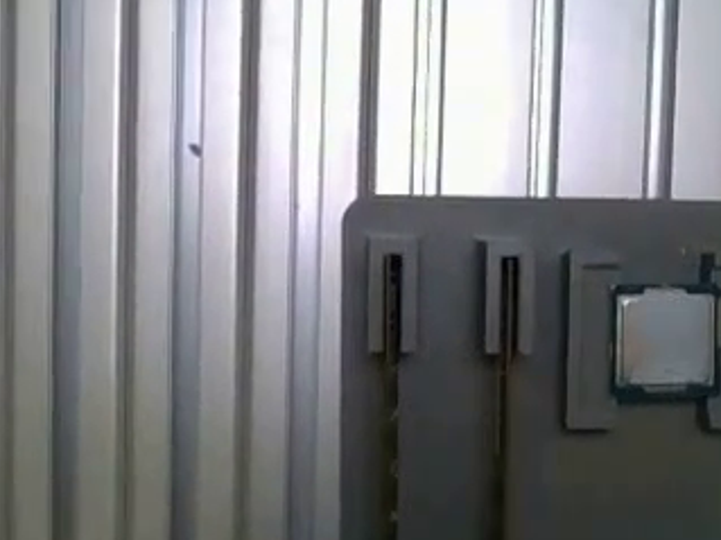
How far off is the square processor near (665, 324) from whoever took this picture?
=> about 285 millimeters
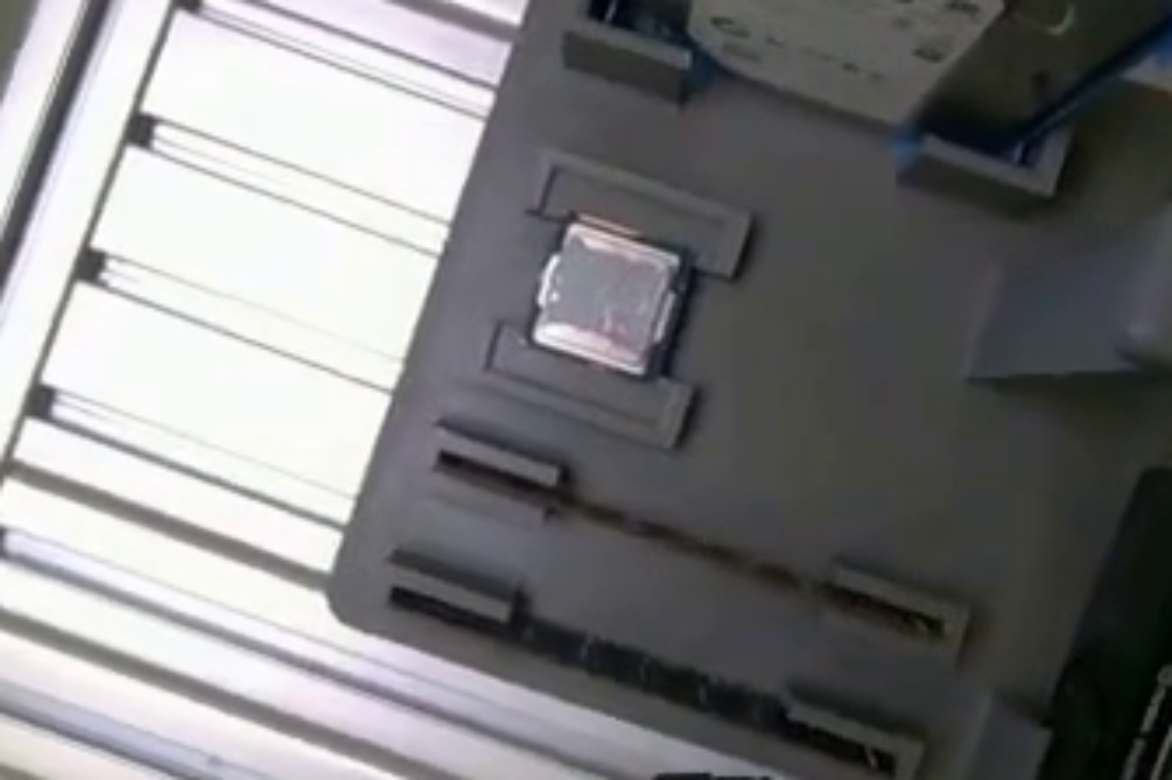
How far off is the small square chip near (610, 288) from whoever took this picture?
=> about 356 millimeters
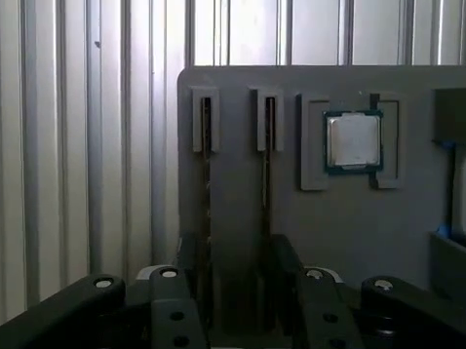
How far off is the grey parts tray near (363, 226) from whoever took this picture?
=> about 242 millimeters
